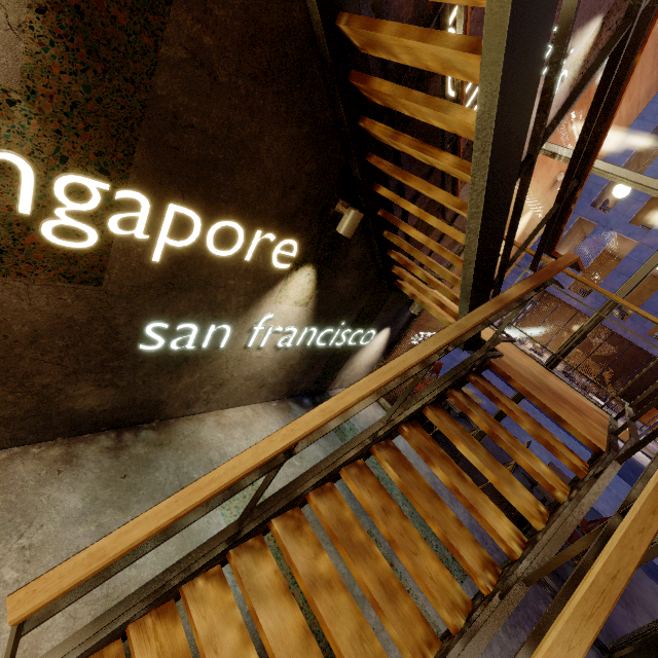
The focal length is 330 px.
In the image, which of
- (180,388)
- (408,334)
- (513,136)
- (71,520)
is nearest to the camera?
(513,136)

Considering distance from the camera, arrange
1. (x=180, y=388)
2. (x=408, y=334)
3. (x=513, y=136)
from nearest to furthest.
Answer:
(x=513, y=136) → (x=180, y=388) → (x=408, y=334)

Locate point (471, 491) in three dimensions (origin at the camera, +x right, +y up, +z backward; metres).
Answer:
(1.05, -1.20, -2.43)

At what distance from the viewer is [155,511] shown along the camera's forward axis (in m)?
1.35

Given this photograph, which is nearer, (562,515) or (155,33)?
(155,33)

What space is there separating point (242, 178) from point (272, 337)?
5.99ft

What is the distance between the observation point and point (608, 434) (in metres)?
3.11

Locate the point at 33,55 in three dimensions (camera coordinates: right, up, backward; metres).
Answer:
(-1.32, 1.22, -1.46)

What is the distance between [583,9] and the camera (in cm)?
339

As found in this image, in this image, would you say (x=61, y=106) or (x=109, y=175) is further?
(x=109, y=175)

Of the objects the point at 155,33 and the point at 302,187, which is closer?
the point at 155,33

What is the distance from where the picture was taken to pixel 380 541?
12.0 feet

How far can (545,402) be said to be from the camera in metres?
2.93

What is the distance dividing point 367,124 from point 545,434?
283 centimetres

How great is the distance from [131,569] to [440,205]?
4654mm

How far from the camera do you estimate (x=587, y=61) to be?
400cm

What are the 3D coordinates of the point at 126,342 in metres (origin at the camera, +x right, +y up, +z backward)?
(-1.64, -0.11, -2.67)

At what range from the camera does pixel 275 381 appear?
4.39 m

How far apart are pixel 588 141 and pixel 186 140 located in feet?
8.92

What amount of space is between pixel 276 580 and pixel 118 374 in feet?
6.67

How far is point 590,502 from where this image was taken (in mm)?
2178

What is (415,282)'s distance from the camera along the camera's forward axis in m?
3.73

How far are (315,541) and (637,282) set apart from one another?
4.44 metres
